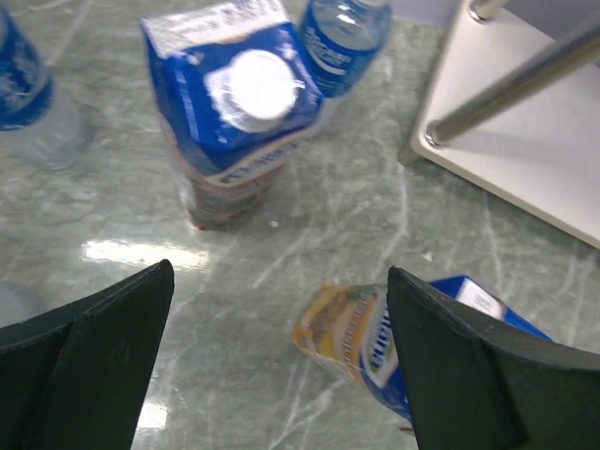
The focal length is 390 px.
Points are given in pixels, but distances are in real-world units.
How far do you reckon pixel 375,135 is from pixel 339,442?
=> 32.4 centimeters
Distance of pixel 284,56 from the lens?
=> 16.6 centimeters
i need the depth for pixel 539,34
=> 43.6 centimeters
How far is pixel 339,442 from me, looking through this camera?
=> 37.7 centimeters
